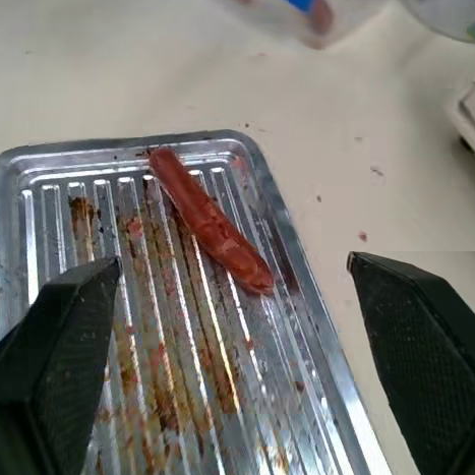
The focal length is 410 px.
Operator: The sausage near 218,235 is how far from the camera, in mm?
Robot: Roughly 192 millimeters.
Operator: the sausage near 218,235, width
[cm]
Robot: Roughly 1.8 centimeters.
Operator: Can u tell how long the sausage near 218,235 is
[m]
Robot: Roughly 0.095 meters.
